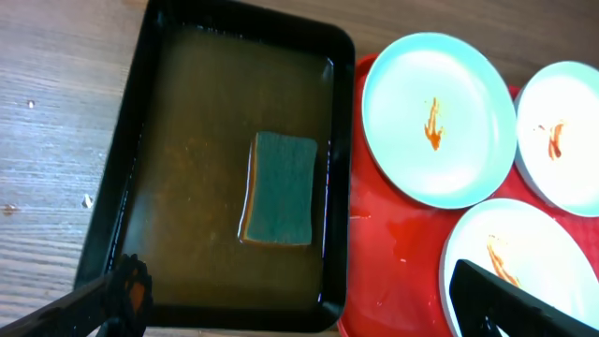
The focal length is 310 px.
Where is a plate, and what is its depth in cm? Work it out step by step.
Location: (440, 115)
Opposite edges: (439, 34), (439, 207)
Size in the image = 207 - 34 = 173 px
True size ≈ 18.3 cm
Depth = focal length * true size / size in the image = 310 * 18.3 / 173 = 32.8 cm
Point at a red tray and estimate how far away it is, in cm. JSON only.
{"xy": [400, 228], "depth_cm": 29.8}
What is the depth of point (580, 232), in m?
0.355
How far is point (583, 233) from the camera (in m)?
0.355
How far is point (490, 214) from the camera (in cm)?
31.1
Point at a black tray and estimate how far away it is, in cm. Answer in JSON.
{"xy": [284, 31], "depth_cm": 29.4}
